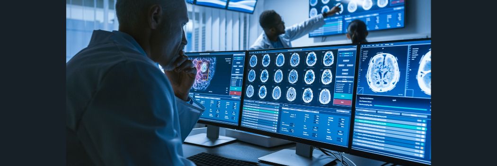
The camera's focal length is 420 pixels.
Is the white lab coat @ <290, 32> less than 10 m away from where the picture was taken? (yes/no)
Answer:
Yes.
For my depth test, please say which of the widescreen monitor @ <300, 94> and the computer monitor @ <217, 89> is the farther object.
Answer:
The computer monitor.
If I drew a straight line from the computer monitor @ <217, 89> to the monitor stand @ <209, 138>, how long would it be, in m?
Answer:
About 0.29 m.
